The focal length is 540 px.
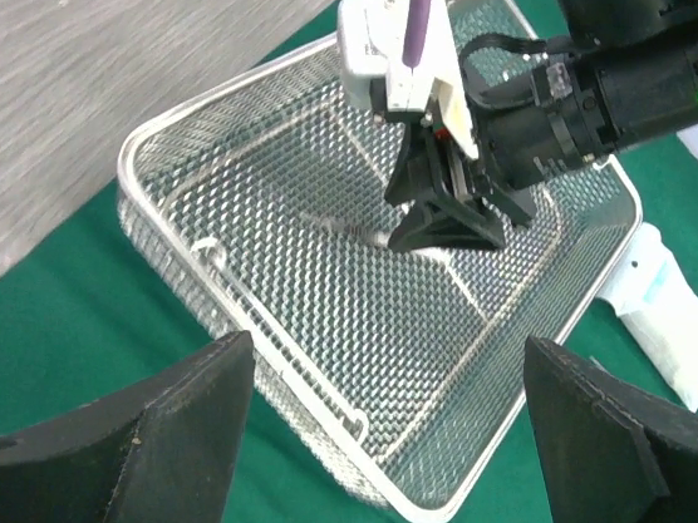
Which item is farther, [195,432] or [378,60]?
[378,60]

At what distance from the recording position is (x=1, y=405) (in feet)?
0.86

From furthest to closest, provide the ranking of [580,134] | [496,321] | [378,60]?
[496,321] → [580,134] → [378,60]

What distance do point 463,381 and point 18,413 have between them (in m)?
0.27

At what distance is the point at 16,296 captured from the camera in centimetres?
27.9

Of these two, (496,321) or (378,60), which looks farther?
(496,321)

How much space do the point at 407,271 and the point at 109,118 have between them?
21.3cm

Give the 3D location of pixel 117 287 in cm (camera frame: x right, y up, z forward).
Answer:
(-12.3, -1.4, 30.1)

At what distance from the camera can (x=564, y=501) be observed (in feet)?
0.35

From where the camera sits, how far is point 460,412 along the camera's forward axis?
0.37 meters

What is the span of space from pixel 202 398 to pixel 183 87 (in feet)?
0.95

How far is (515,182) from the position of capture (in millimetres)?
277

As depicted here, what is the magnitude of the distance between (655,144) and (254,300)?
0.55 meters

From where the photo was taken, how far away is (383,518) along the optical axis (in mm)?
333

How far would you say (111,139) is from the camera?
324 millimetres

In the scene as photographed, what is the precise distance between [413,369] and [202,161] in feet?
0.64

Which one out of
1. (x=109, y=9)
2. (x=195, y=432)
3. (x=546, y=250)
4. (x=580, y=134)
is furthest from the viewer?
(x=546, y=250)

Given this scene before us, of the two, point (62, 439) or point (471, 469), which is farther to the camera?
point (471, 469)

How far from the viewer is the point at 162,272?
0.30m

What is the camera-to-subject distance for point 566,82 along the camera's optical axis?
0.24 metres

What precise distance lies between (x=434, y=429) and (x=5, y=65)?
0.33m

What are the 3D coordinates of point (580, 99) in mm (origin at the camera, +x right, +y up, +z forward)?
(106, 74, 242)

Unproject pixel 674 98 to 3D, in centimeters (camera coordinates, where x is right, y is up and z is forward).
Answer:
(14.0, 7.0, 22.2)
